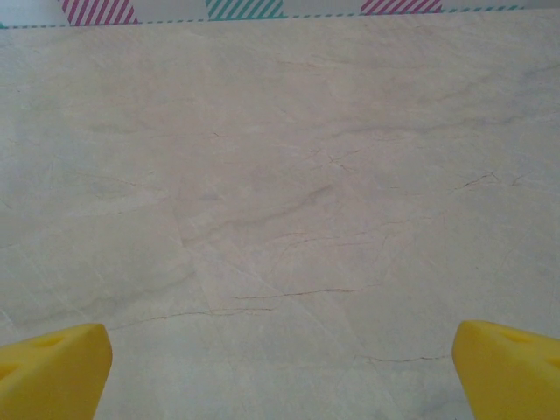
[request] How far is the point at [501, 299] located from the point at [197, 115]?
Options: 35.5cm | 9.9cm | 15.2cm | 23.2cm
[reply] 23.2cm
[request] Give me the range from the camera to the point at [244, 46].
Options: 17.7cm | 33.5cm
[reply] 33.5cm
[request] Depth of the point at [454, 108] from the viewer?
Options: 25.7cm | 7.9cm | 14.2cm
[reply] 25.7cm
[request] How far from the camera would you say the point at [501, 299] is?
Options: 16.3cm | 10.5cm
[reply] 16.3cm
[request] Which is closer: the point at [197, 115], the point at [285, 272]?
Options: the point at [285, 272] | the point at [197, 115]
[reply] the point at [285, 272]
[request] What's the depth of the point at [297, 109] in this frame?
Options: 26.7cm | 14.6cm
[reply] 26.7cm
